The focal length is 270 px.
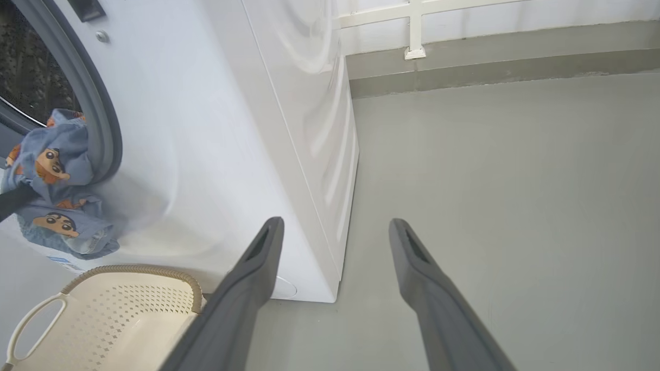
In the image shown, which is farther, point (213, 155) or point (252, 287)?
point (213, 155)

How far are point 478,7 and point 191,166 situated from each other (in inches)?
39.72

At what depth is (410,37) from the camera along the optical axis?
2.759 ft

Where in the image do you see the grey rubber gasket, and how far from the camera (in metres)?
[103, 122], 0.234 metres

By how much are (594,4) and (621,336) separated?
3.202 feet

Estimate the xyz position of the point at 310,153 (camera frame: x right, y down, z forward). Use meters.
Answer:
(-0.022, -0.037, 0.309)

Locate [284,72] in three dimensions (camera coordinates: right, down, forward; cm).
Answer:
(-4.1, -10.2, 23.9)

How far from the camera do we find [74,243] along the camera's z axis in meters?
0.298

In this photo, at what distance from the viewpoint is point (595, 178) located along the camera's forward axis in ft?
1.599

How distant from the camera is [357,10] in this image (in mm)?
810

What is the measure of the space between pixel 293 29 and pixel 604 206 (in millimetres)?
586

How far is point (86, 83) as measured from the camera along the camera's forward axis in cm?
20.7

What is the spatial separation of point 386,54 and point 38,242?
101.4 cm

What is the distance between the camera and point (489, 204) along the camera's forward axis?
0.503 metres

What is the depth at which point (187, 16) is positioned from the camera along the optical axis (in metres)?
0.143

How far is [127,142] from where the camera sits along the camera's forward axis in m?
0.252

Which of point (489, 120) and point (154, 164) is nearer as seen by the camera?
point (154, 164)

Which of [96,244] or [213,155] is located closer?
[213,155]
